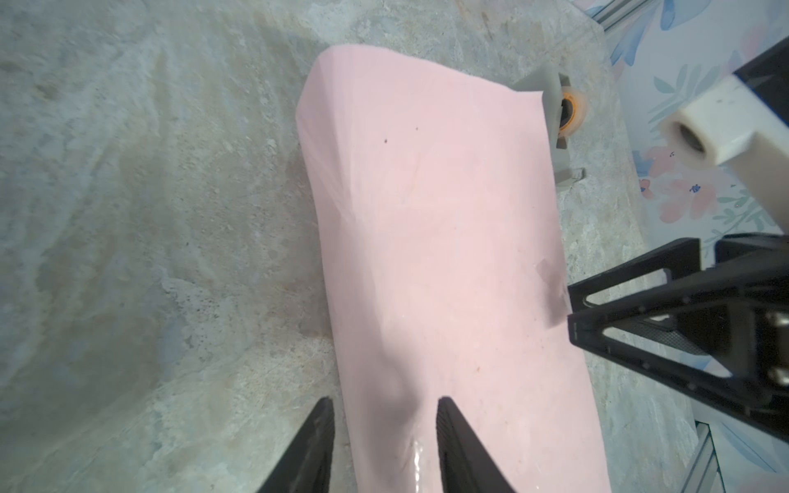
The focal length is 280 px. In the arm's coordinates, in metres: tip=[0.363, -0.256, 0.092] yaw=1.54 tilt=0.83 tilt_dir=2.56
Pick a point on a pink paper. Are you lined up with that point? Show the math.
Pink paper: pixel (425, 144)
Going straight down, the gripper lands at: (316, 372)
Gap right in the image ≈ 0.026 m
Gap up in the image ≈ 0.106 m
Image right, in the arm's axes = (cos(yaw), sin(yaw)) = (cos(1.54), sin(1.54)) = (0.031, 1.000)
Image up, in the arm's axes = (-sin(yaw), cos(yaw)) = (-1.000, 0.031)
Move = gap right * image right + gap up * image up = 0.026 * (0.031, 1.000) + 0.106 * (-1.000, 0.031) = (-0.105, 0.029) m
Goal = tip + move = (0.363, -0.256) + (-0.105, 0.029) = (0.258, -0.227) m
Length of the move = sqrt((-0.105)^2 + 0.029^2) = 0.109 m
Lined up (within 0.02 m)? 0.109 >= 0.02, so no
